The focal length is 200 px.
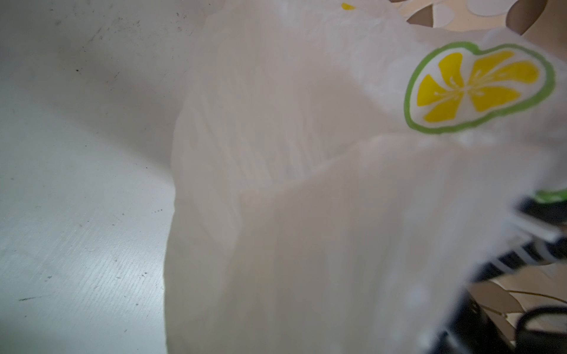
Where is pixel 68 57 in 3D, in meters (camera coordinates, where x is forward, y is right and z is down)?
(0.165, -0.179, -0.094)

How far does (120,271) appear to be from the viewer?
19.4 centimetres

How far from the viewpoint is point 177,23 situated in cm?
21.1

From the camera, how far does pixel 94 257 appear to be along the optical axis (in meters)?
0.182

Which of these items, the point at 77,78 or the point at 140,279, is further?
the point at 140,279

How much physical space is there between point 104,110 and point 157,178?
7.2 cm

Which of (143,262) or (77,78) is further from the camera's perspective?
(143,262)

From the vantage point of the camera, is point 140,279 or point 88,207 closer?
point 88,207

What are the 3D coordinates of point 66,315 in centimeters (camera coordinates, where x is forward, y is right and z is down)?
(17.3, -19.0, 11.4)

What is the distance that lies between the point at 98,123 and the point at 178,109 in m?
0.069

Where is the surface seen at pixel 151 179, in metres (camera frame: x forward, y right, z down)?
(0.205, -0.136, 0.003)

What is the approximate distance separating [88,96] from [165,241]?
14.5 cm

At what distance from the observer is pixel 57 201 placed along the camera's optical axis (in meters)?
0.166

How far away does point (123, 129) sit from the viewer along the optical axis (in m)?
0.189

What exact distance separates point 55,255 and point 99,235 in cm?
3.0

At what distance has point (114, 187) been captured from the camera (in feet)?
0.616

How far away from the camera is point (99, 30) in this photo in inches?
6.90

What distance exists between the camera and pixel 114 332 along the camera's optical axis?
0.194 m

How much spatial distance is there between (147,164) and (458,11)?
25.63 inches

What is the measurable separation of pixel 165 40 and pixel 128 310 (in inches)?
10.32

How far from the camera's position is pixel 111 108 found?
183mm
